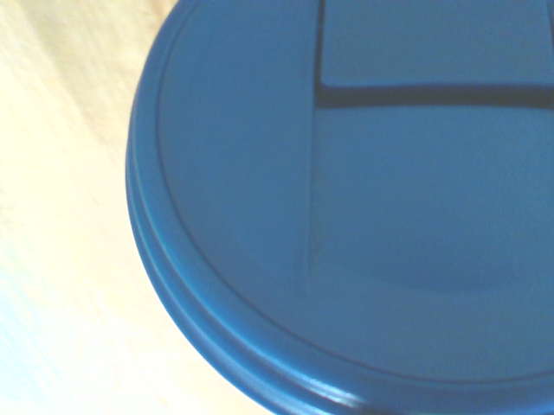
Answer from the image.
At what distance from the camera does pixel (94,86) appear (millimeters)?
Roughly 301 mm.
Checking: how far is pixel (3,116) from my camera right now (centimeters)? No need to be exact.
I'd say 31 cm.
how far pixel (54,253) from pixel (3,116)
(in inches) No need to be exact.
Close to 4 in.
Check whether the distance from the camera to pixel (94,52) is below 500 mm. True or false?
true
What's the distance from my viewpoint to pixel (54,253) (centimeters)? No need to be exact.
Close to 35 cm.
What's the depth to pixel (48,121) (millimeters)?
309 mm from the camera.
